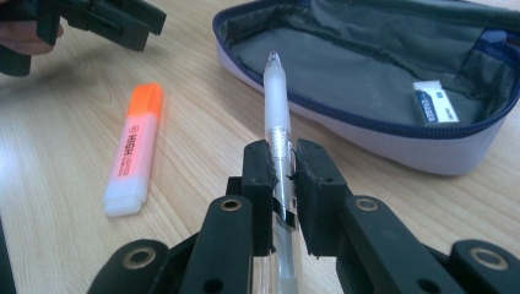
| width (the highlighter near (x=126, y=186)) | 0.9 inches |
